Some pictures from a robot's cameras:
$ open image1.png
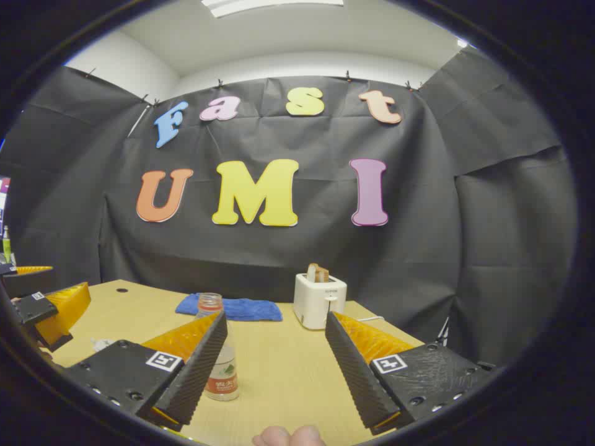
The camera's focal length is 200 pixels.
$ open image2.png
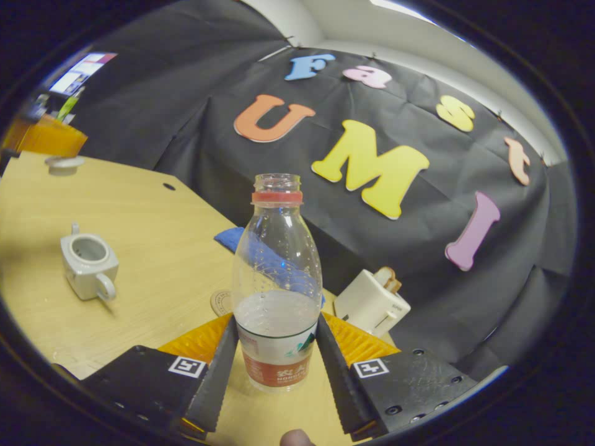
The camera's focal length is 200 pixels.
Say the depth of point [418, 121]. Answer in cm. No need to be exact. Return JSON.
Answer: {"result_cm": 65}
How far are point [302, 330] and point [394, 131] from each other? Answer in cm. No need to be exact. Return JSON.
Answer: {"result_cm": 86}
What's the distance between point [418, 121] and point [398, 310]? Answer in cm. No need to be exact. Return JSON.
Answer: {"result_cm": 85}
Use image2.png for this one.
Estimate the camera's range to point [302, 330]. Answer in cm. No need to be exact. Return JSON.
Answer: {"result_cm": 11}
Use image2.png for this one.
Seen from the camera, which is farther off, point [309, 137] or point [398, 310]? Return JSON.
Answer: {"result": "point [309, 137]"}
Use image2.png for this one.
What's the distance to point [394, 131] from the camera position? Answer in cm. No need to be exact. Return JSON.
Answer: {"result_cm": 67}
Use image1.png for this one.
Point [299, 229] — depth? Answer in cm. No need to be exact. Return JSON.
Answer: {"result_cm": 78}
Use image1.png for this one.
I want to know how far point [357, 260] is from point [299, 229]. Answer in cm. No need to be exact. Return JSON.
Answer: {"result_cm": 27}
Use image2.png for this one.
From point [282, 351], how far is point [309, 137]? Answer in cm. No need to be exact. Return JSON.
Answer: {"result_cm": 82}
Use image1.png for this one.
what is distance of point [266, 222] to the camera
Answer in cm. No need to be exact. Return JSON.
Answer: {"result_cm": 79}
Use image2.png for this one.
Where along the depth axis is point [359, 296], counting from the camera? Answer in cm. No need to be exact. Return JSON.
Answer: {"result_cm": 47}
